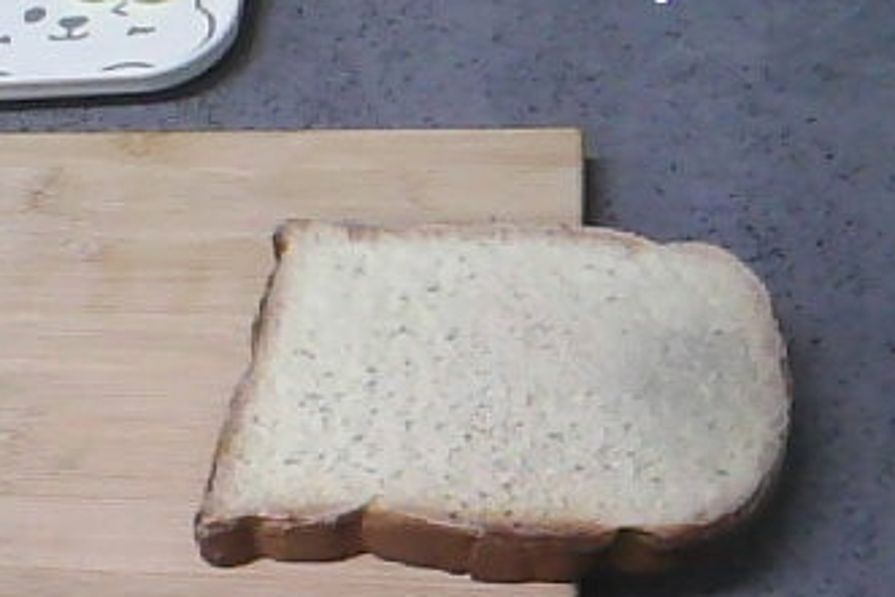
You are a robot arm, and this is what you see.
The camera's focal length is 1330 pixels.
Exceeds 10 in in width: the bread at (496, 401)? No
